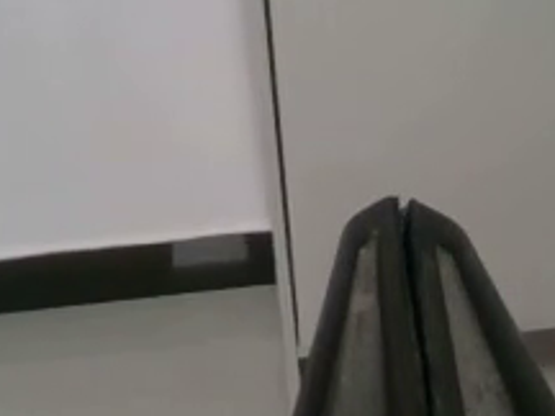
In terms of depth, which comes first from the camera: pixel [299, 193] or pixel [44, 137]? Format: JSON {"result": "pixel [299, 193]"}
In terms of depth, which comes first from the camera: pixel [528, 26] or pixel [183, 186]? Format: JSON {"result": "pixel [528, 26]"}
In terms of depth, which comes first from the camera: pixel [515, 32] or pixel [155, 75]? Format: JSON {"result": "pixel [515, 32]"}
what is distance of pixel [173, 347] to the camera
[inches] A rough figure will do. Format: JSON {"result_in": 31}
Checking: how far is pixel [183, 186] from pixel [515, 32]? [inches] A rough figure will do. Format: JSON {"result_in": 15}
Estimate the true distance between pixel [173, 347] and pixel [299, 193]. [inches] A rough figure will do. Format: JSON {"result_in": 13}
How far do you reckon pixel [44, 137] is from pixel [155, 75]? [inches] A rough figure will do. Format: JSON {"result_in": 4}
